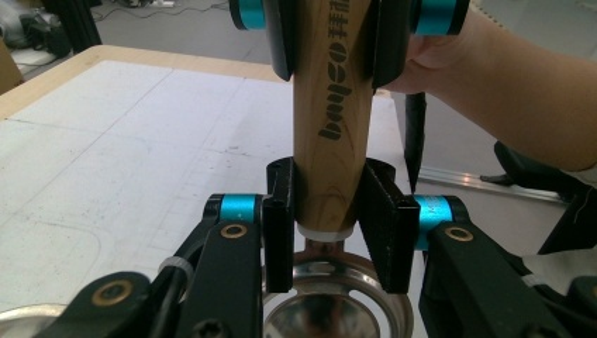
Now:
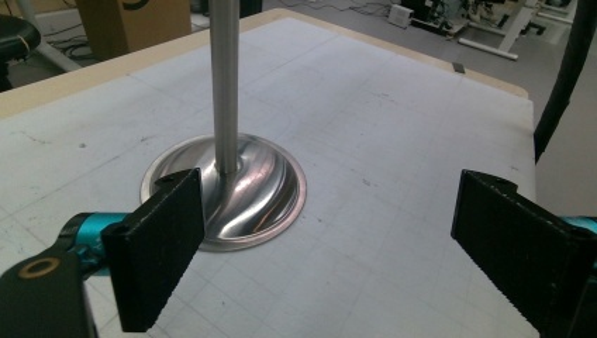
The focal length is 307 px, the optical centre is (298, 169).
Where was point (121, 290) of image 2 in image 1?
on the gripper
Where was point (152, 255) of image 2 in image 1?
on the gripper
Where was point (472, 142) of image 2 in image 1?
hidden
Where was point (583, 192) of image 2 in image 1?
[460, 136]
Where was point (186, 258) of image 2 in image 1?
on the gripper
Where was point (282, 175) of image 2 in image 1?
out of view
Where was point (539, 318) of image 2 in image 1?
on the gripper
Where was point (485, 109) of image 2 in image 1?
hidden
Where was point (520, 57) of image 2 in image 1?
hidden
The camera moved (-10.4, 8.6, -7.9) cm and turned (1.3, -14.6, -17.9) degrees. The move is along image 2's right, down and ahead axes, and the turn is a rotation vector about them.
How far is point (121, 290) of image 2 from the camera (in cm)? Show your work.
In image 1: it moves with the camera, so can't triangulate
Estimated depth: about 6.4 cm
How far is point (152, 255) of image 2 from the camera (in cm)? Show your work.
In image 1: it moves with the camera, so can't triangulate
Estimated depth: about 6.9 cm
